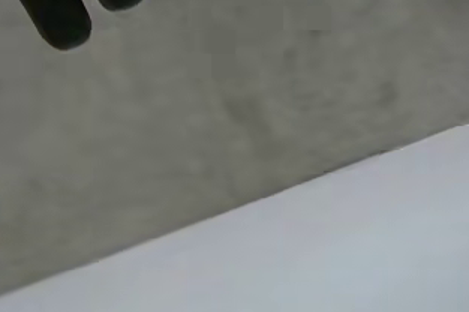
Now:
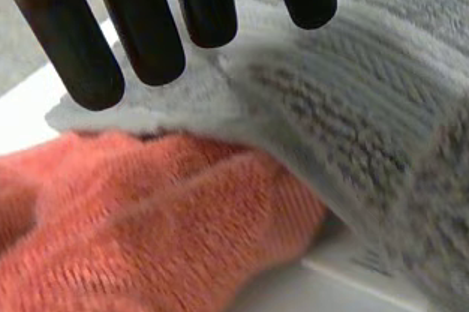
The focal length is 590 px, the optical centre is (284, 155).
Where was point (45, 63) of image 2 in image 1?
out of view
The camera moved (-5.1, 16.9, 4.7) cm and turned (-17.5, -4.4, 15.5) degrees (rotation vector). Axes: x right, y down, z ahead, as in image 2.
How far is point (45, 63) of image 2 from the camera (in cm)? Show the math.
In image 1: out of view, so can't triangulate
Estimated depth ≈ 60.6 cm
